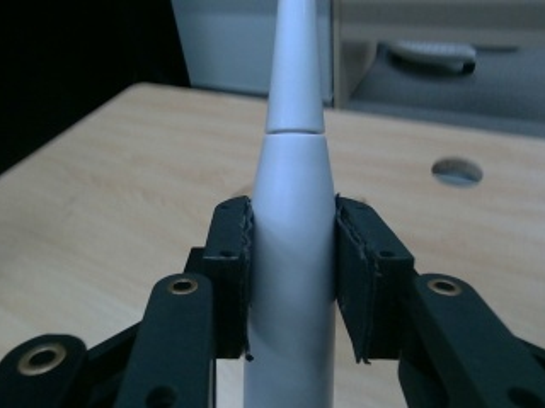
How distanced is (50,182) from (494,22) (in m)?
1.267

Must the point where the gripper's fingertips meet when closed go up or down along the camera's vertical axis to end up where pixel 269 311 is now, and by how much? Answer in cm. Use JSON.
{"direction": "down", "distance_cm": 2.0}

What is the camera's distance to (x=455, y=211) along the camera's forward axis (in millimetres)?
357

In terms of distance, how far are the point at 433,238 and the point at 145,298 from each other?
10.36 inches

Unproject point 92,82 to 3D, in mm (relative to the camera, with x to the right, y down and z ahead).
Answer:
(-713, -483, 1434)

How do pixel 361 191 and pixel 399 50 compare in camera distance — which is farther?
pixel 399 50

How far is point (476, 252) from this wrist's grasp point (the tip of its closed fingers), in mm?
272

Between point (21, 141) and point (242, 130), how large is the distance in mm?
1132

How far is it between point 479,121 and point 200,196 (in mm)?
1297

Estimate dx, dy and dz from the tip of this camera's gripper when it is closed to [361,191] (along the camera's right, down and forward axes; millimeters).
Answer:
(89, -20, 280)

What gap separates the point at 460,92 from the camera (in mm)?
1524

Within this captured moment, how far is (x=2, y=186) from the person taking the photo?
484 mm

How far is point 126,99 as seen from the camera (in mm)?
628

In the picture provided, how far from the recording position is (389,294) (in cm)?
7.5

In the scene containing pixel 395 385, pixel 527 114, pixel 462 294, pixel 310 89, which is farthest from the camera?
pixel 527 114

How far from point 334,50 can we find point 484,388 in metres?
1.469

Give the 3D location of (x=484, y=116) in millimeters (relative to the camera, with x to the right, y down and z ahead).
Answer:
(779, -323, 1387)

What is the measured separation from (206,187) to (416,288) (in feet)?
1.228

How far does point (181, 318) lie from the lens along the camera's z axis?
0.060 meters

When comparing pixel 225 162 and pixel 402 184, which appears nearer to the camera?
pixel 402 184

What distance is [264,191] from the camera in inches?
3.66

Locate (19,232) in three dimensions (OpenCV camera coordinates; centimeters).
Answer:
(-29.1, 3.2, 41.2)

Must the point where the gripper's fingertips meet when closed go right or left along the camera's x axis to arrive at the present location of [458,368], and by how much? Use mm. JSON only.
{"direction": "right", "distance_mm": 22}

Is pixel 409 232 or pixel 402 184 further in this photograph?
pixel 402 184

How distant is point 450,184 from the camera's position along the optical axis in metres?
0.385

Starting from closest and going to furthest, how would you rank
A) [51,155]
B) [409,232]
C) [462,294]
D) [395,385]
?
[462,294] < [395,385] < [409,232] < [51,155]

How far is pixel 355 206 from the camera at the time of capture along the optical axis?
9.9 cm
